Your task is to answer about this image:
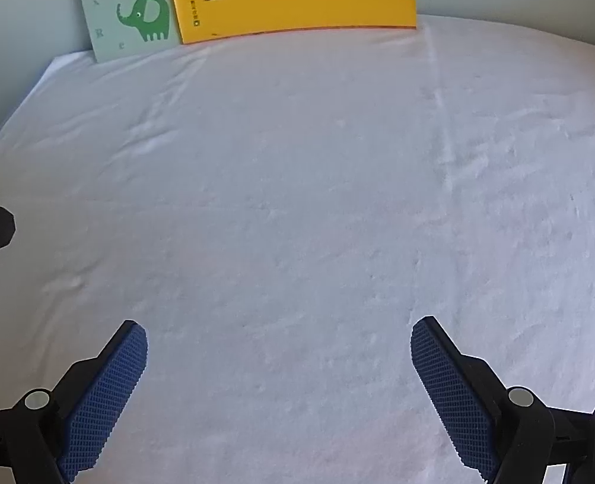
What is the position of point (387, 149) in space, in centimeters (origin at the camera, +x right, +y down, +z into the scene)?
(7.5, -7.5, 28.7)

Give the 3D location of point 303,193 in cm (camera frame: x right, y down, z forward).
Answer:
(0.5, -3.6, 27.5)

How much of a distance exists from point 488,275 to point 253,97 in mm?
278

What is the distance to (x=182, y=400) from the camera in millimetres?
204

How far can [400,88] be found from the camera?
0.328 meters

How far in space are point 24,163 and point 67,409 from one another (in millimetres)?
466

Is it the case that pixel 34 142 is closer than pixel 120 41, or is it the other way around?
pixel 34 142

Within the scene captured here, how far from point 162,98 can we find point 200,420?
349 mm

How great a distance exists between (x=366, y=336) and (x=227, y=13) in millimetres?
441

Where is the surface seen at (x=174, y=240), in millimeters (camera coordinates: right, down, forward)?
(-95, -1, 271)

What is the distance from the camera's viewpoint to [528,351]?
18.5 centimetres

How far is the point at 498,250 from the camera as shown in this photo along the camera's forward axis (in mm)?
224

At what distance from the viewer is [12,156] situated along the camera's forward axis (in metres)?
0.399

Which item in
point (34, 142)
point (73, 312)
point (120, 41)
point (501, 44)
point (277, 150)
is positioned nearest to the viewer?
point (73, 312)

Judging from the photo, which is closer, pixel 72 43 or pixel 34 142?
pixel 34 142

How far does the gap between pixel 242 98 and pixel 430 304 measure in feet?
0.893

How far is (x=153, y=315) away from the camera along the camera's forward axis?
23.9cm

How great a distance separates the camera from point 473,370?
0.079 metres

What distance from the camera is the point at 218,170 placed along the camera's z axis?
304mm

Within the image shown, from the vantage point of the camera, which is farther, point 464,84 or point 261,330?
point 464,84

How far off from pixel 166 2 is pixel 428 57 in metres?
0.370

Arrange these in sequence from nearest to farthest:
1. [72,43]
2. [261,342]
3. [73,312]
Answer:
[261,342] < [73,312] < [72,43]

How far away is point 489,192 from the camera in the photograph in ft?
0.817
